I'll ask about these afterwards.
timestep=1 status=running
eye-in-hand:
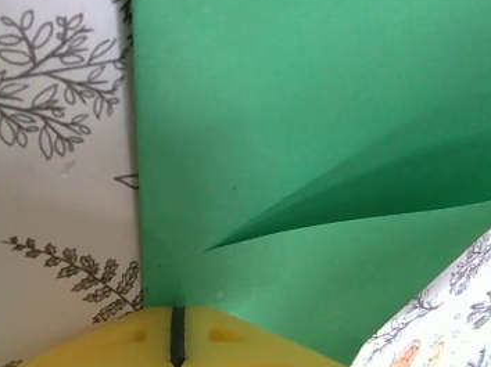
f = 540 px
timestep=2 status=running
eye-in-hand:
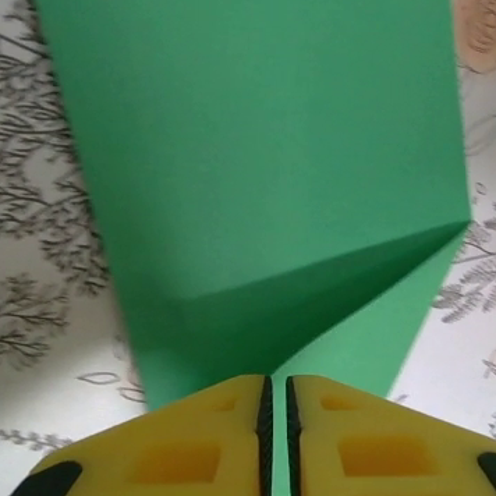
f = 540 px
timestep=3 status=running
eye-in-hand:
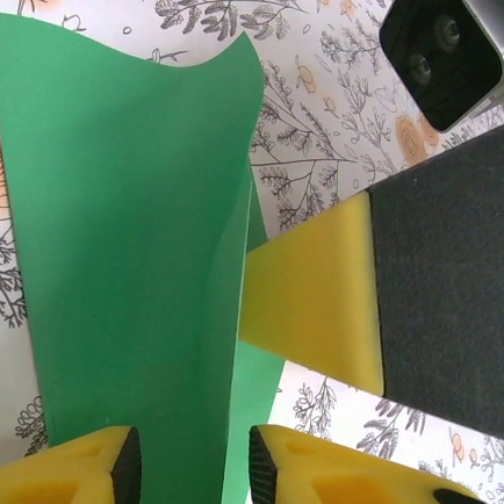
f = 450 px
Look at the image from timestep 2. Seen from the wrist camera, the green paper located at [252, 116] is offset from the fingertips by 0.2 inches to the left.
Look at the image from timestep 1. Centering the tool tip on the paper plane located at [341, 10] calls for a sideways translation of 1.0 inches to the right.
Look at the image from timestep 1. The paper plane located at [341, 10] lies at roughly 3.3 inches from the camera.
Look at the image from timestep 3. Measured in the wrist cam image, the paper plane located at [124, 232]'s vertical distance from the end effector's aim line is 1.1 inches up.
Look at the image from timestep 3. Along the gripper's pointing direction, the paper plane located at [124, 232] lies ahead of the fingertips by 2.0 inches.
